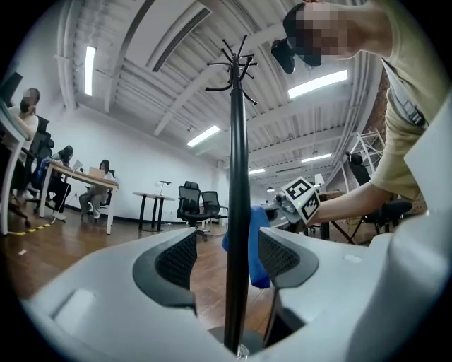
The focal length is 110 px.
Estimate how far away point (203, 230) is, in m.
2.457
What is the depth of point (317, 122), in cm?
238.1
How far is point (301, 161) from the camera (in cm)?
355.0
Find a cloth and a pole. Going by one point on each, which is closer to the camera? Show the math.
Cloth: at (259, 220), depth ≈ 21.7 cm
Pole: at (239, 169), depth ≈ 23.8 cm
Compare the depths: 21.7 < 23.8
Closer: cloth
